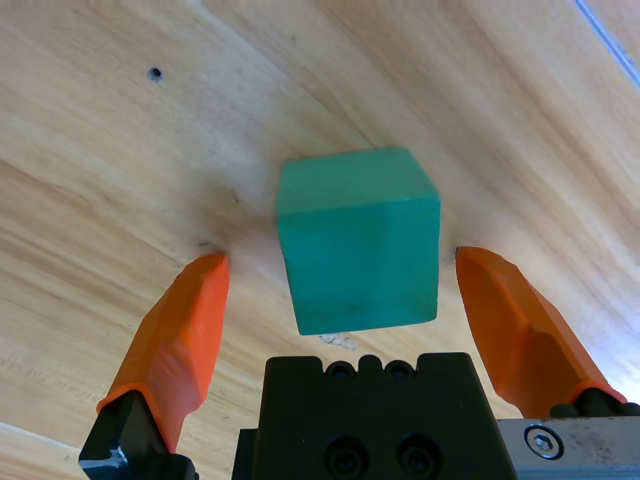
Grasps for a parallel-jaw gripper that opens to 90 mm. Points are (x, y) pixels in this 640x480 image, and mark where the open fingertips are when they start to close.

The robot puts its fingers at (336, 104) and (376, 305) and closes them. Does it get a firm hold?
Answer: Yes

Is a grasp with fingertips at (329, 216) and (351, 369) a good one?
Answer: No

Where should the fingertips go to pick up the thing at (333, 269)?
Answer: [[257, 233], [448, 209]]

